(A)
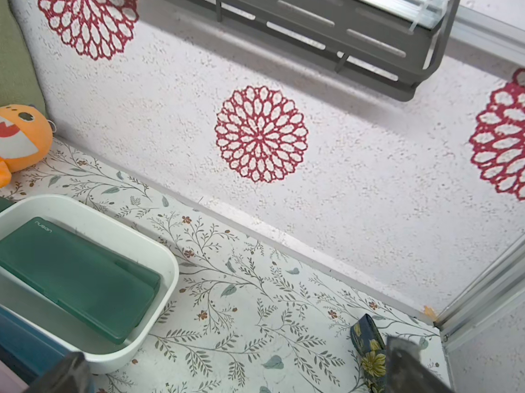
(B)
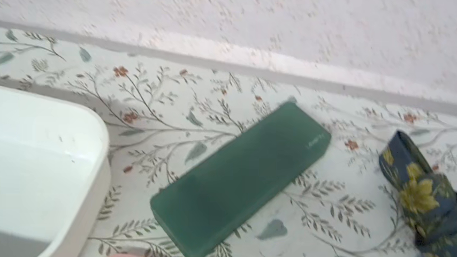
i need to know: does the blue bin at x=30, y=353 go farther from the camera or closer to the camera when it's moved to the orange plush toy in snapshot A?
farther
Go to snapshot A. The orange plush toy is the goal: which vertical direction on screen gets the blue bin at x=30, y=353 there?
up
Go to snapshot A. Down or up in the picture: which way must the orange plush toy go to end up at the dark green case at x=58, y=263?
down
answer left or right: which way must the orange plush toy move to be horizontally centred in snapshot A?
right
